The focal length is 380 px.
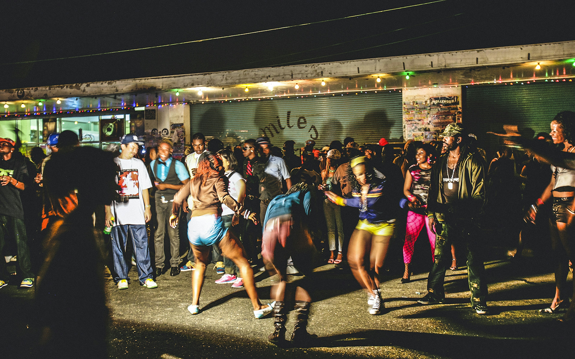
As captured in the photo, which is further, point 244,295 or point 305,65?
point 305,65

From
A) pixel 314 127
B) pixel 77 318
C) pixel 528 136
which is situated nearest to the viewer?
pixel 77 318

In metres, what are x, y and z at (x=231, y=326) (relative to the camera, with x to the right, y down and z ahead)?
(-0.64, 1.70, 4.41)

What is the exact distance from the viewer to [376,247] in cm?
486

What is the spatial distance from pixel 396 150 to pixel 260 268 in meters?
6.28

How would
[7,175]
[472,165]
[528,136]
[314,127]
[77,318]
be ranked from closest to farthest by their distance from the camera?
[77,318]
[472,165]
[7,175]
[528,136]
[314,127]

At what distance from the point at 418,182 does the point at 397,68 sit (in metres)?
6.22

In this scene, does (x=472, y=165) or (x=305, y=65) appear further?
(x=305, y=65)

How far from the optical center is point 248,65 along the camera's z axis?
1588 cm

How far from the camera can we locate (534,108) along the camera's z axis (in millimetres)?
10766

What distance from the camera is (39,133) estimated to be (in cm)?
1619

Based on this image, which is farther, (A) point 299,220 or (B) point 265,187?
(B) point 265,187

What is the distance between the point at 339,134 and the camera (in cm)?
1261

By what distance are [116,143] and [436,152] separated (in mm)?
12211

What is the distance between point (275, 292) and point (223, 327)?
2.73ft

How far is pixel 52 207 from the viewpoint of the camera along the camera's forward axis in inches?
171

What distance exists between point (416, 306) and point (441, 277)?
50 cm

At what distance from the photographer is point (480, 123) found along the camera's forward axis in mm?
11273

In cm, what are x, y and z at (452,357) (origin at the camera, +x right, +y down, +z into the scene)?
(155, 167, 358)

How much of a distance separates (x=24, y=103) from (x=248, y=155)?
43.7ft

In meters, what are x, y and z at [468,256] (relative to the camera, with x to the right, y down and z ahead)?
(2.22, 0.95, 4.69)

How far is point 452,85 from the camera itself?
36.2ft

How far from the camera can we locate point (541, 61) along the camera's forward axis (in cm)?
1006
